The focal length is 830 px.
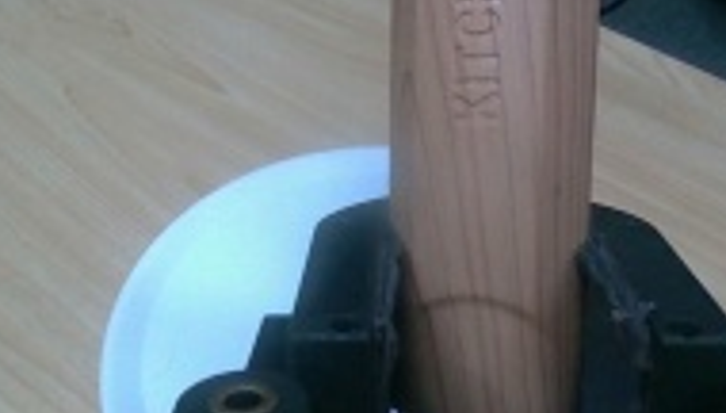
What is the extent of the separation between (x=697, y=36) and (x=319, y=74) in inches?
57.00

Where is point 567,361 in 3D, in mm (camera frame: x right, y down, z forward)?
(23, 18, 94)

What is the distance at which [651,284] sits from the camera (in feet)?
0.276

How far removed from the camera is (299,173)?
35.6cm

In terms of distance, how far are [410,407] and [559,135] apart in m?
0.036

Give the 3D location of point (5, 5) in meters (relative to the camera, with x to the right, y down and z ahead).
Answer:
(-0.193, -0.108, 0.460)

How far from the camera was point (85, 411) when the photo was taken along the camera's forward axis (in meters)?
0.276

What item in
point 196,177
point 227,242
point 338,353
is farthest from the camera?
point 196,177

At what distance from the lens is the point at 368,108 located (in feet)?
1.346

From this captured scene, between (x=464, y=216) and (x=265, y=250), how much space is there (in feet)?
0.777

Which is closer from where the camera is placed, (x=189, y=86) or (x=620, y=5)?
(x=189, y=86)

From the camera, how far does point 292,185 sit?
1.152ft

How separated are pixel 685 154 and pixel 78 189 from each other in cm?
27.9

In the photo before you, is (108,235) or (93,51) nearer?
(108,235)

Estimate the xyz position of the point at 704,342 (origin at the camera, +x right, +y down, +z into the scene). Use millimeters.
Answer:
(31, 12, 73)

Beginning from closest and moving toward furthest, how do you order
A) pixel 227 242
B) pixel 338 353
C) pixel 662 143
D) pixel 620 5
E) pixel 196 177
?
1. pixel 338 353
2. pixel 227 242
3. pixel 196 177
4. pixel 662 143
5. pixel 620 5

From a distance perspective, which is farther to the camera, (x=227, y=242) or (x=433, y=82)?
(x=227, y=242)

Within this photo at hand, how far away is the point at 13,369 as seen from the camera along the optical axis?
11.31 inches

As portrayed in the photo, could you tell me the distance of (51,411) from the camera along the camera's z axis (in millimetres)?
275

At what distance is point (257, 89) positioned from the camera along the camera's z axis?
1.367 ft

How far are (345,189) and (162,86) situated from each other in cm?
12.2

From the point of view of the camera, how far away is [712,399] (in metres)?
0.074

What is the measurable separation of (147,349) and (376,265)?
0.211 m
